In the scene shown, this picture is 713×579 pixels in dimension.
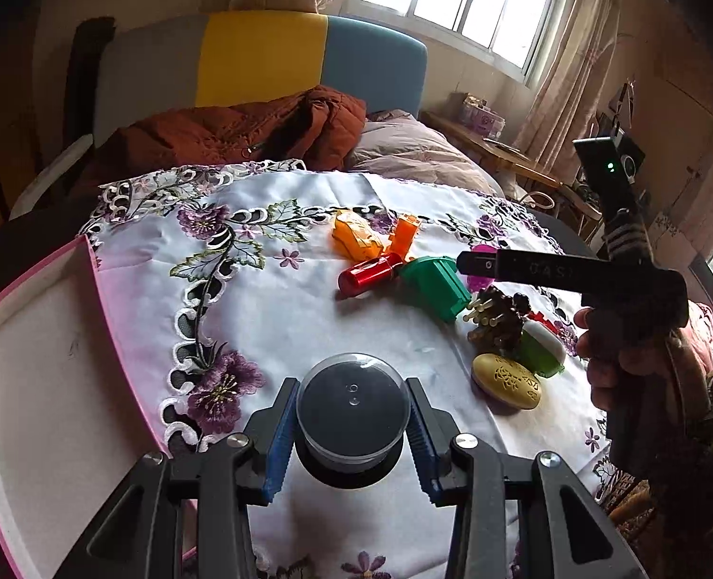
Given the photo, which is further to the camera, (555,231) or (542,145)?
(542,145)

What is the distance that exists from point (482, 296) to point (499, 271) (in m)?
0.103

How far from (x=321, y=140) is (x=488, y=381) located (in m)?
0.581

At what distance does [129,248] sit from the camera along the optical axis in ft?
0.773

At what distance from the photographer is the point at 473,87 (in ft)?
3.744

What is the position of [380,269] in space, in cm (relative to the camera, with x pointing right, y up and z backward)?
(2.2, 1.8, -26.8)

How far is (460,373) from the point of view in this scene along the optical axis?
23.1 centimetres

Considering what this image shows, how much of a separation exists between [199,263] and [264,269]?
0.068 meters

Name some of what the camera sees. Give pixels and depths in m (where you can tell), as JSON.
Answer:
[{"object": "floral white tablecloth", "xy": [271, 317], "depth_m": 0.223}, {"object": "pink-rimmed white box", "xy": [49, 384]}, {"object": "clear dome lid", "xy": [352, 418]}]

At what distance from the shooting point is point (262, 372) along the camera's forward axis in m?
0.188

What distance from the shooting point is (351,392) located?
100mm

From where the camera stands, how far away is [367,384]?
102 mm

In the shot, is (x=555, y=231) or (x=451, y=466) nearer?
(x=451, y=466)

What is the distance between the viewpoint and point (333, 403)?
97 mm

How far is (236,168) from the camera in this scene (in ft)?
1.230

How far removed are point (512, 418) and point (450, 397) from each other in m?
0.064

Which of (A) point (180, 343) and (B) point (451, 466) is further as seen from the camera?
(A) point (180, 343)

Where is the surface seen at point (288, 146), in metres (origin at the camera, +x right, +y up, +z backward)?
(-0.146, 0.313, -0.570)
